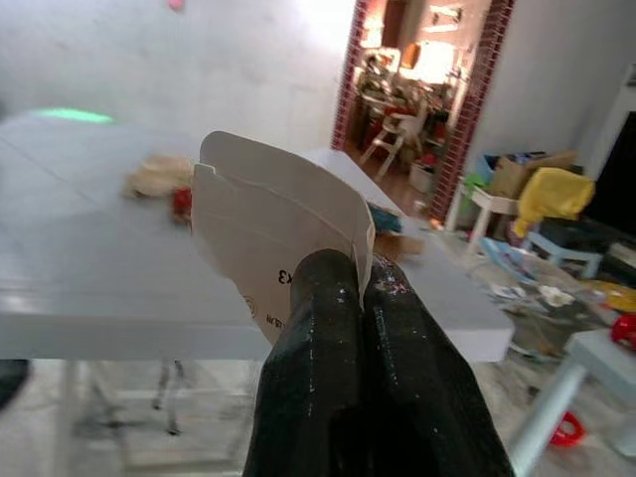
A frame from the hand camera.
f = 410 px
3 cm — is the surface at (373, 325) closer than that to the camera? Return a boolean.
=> False
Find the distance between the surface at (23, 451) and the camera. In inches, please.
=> About 38.0 in
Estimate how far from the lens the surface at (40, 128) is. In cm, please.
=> About 89.7 cm
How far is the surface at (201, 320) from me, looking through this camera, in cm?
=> About 35.6 cm
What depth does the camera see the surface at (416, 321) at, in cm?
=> About 6.7 cm
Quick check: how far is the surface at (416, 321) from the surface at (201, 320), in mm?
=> About 318 mm
